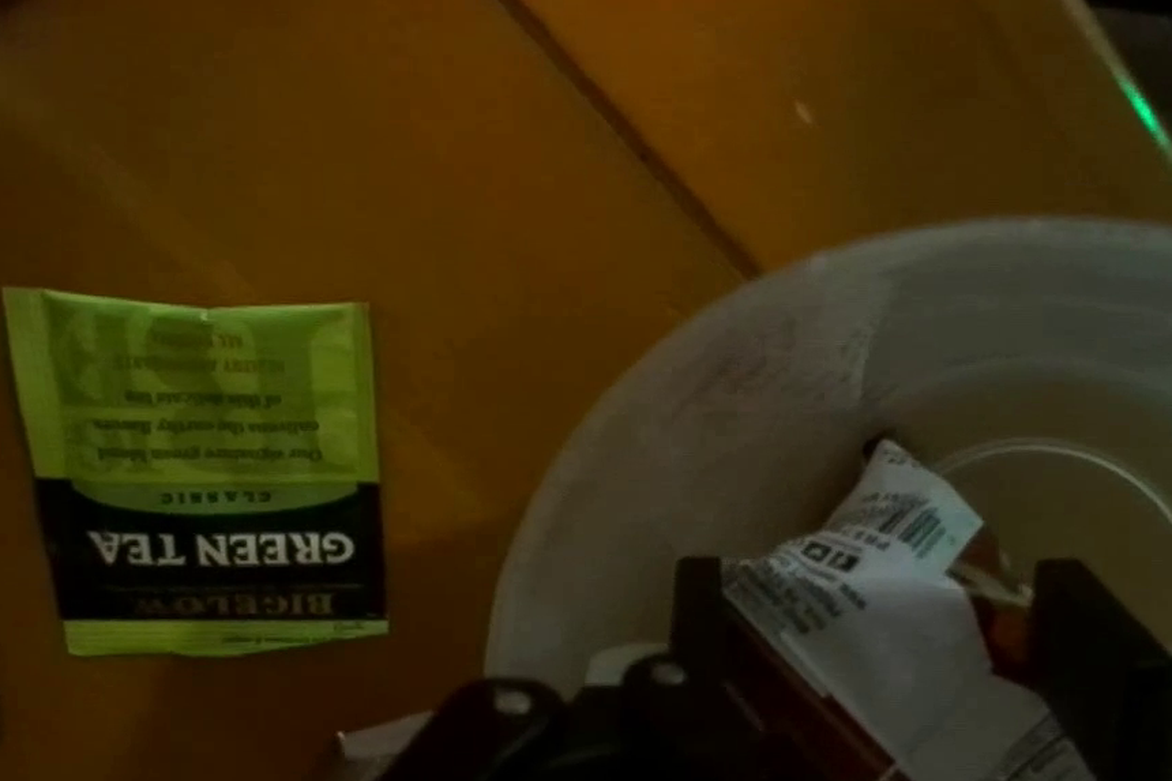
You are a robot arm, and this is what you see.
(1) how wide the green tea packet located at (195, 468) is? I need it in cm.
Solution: About 6.7 cm
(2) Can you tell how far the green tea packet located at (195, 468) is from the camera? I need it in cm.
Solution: About 20.3 cm
